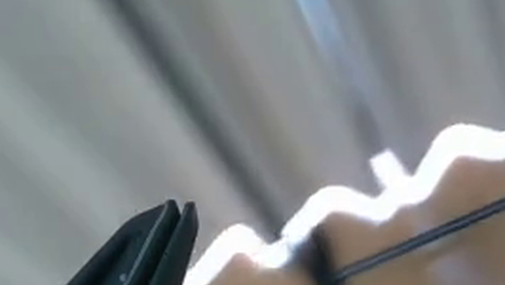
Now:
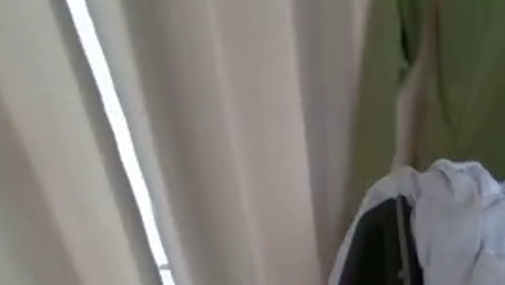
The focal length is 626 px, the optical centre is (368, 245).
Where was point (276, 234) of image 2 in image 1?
out of view
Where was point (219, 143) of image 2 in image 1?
out of view
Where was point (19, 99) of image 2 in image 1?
out of view
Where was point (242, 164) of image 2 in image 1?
out of view
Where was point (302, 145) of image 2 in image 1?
out of view
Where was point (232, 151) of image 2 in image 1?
out of view
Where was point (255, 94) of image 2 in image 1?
out of view
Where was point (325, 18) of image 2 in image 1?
out of view
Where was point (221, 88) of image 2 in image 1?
out of view
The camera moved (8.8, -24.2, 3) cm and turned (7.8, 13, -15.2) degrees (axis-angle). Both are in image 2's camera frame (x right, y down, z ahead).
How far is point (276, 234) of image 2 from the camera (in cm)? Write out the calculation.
Same point in image 1: out of view, so can't triangulate
Depth by eye ≈ 87.8 cm
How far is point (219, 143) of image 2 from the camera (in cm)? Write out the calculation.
Same point in image 1: out of view, so can't triangulate
Depth by eye ≈ 75.5 cm
